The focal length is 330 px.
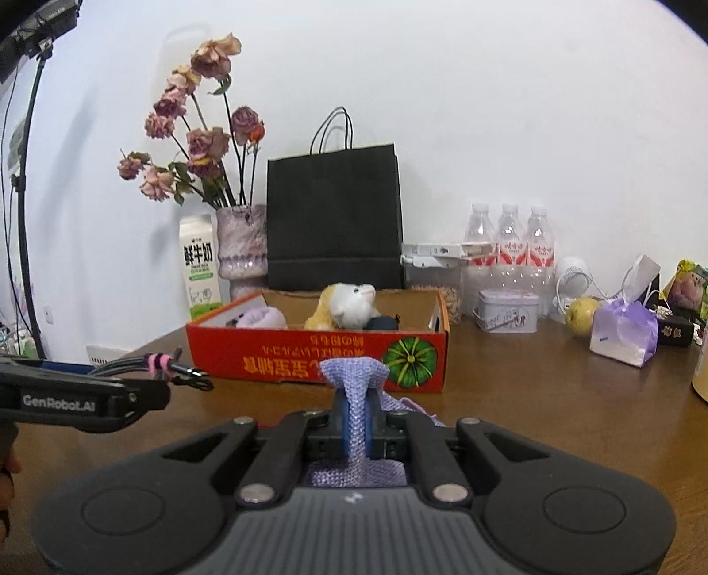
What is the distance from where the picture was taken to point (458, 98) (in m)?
0.54

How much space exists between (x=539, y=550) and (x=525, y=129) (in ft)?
2.38

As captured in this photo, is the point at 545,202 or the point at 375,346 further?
the point at 545,202

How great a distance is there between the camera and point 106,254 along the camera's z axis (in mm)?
860

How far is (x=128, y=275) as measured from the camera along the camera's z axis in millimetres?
856

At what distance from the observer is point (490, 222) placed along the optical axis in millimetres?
588

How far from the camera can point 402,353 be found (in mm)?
339

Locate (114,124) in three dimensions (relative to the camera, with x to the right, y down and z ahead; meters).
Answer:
(-0.798, -0.647, 0.724)

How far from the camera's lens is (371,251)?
56.2 cm

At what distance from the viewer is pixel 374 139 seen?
60.9cm

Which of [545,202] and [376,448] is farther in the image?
[545,202]

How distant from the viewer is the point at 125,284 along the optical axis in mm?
869

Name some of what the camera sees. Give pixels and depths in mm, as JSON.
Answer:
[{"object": "apple", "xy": [582, 314], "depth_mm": 443}, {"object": "lilac gift box", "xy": [624, 332], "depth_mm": 356}, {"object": "tin", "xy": [507, 310], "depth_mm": 512}, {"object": "lilac knit pouch", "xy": [354, 385], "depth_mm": 128}]

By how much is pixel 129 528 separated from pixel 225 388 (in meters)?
0.36

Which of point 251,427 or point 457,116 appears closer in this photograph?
point 251,427

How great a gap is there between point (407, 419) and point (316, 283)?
0.52 meters

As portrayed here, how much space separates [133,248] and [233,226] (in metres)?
0.50

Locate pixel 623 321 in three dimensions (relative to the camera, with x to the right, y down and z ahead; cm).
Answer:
(38.6, 0.3, 35.6)
